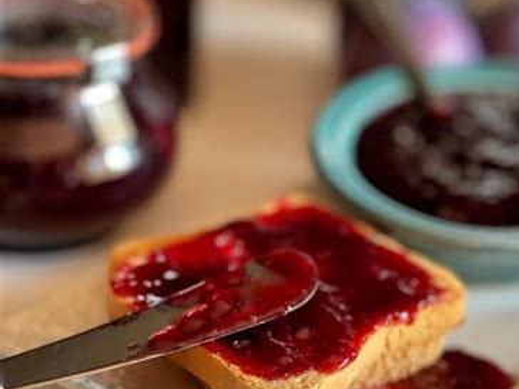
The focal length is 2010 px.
### What's the distance to the metal spoon from the camera position in meters?
0.835 meters

### Say the depth of the purple onion at (422, 26). I need it in meters.
0.861 meters

